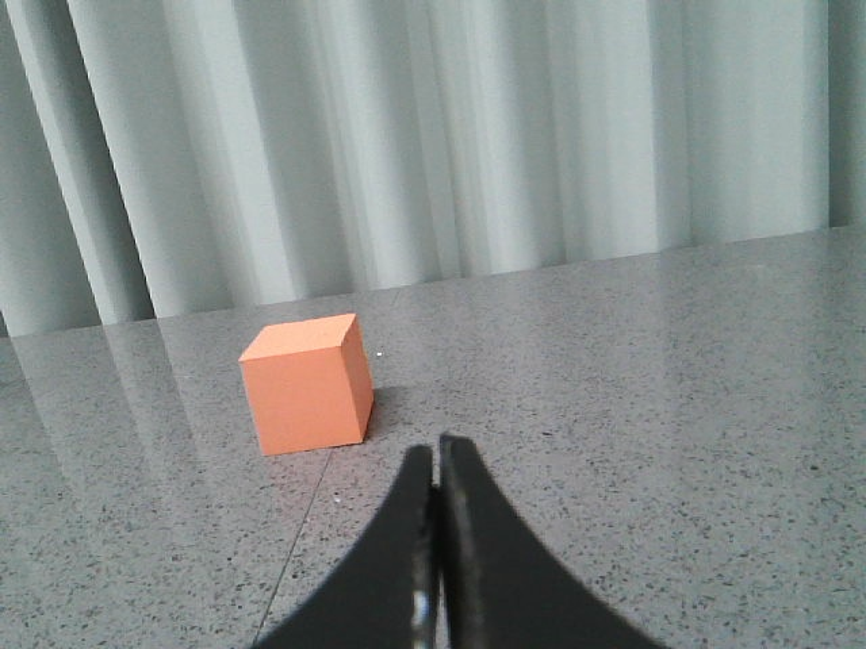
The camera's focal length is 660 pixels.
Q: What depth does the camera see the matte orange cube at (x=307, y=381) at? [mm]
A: 381 mm
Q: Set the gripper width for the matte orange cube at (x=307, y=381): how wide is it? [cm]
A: 7.9 cm
